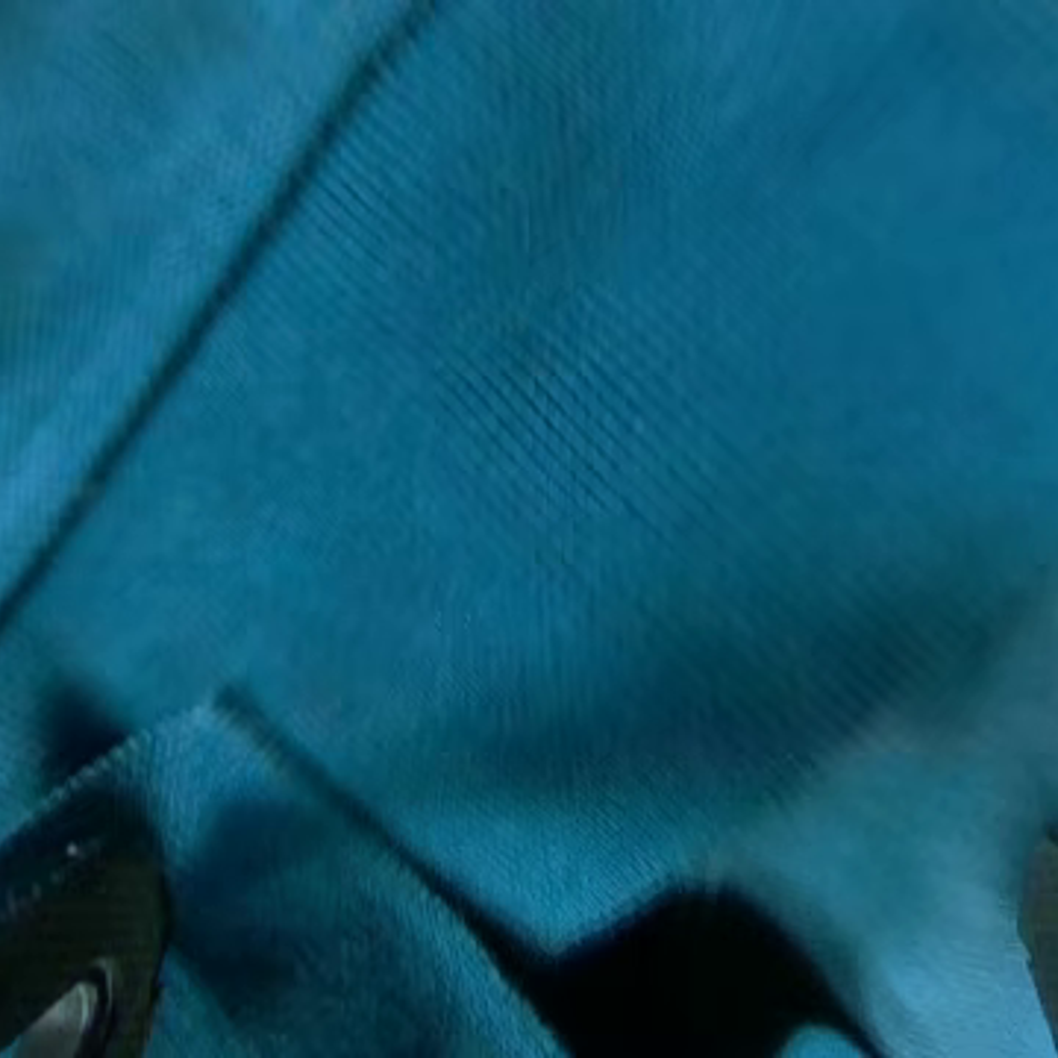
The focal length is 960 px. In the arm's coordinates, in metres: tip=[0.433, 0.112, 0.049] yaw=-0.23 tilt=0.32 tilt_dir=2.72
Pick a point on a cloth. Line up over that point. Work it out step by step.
Cloth: pixel (671, 454)
Spot straight below the gripper: (713, 670)
Offset right in the image ≈ -0.007 m
Offset up in the image ≈ 0.029 m
Image right, in the arm's axes = (cos(yaw), sin(yaw)) = (cos(-0.23), sin(-0.23)) = (0.974, -0.228)
Image up, in the arm's axes = (-sin(yaw), cos(yaw)) = (0.228, 0.974)
Move = offset right * image right + offset up * image up = -0.007 * (0.974, -0.228) + 0.029 * (0.228, 0.974) = (0.000, 0.030) m
Goal = tip + move = (0.433, 0.112) + (0.000, 0.030) = (0.433, 0.142) m
Distance to move = sqrt(0.000^2 + 0.030^2) = 0.030 m
Lined up to begin with (within 0.02 m)? 0.030 >= 0.02, so no
